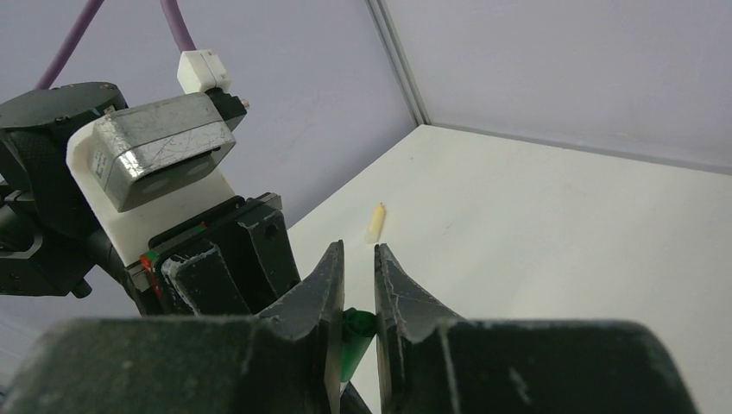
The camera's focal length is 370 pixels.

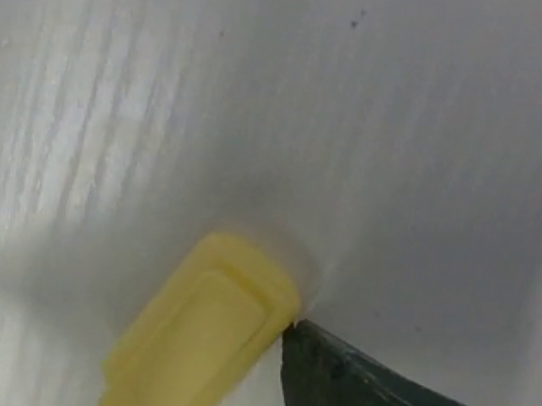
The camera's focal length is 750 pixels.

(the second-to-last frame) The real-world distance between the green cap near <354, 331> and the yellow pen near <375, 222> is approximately 0.584 m.
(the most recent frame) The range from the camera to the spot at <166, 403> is 0.146 m.
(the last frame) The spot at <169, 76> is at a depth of 0.150 m.
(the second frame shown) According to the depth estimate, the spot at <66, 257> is 0.158 m from the camera.
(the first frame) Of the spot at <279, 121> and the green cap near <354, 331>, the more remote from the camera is the spot at <279, 121>.
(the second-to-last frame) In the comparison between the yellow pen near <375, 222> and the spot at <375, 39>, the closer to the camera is the yellow pen near <375, 222>.
